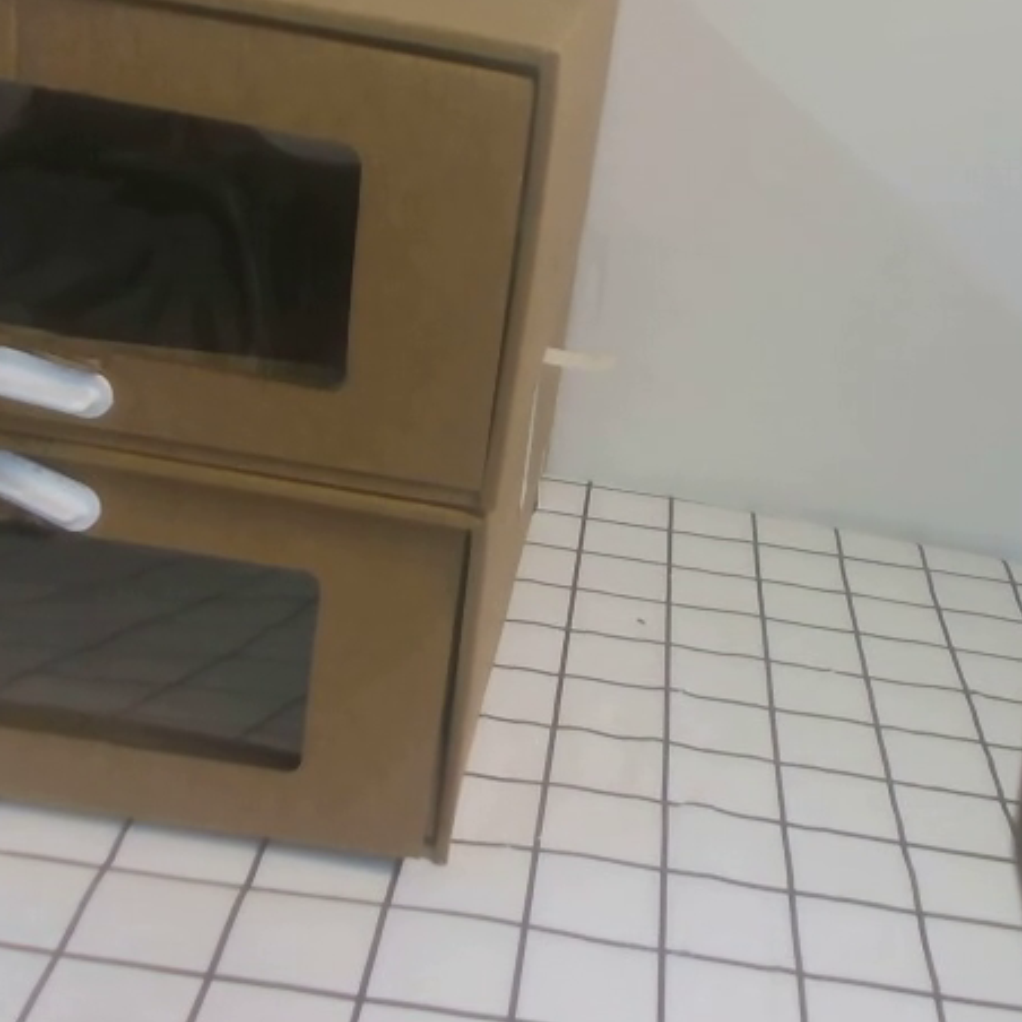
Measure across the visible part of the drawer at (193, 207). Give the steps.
True size ≈ 13.0 cm
Opposite edges: (152, 453), (225, 18)
Size in pixels = √((225 − 152)² + (453 − 18)²) = 441 px
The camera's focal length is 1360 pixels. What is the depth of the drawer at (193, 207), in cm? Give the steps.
Depth = focal length × true size ÷ size in pixels = 1360 × 13.0 ÷ 441 = 40.1 cm
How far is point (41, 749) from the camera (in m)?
0.485
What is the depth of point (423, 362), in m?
0.395
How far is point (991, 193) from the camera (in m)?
0.708
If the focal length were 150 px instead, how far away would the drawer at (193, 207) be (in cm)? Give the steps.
Depth = focal length × true size ÷ size in pixels = 150 × 13.0 ÷ 441 = 4.4 cm
